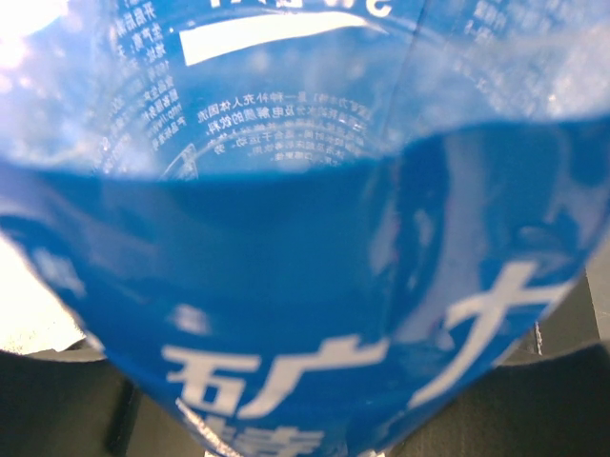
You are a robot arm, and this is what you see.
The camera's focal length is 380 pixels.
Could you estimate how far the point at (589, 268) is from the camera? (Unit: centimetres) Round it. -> 33 centimetres
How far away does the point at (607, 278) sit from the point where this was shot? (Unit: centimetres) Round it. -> 33 centimetres
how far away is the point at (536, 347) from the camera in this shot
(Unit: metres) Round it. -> 0.30 metres
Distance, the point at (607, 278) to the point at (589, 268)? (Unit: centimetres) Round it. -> 2 centimetres
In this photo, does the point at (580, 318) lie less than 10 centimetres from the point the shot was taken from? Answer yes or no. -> no
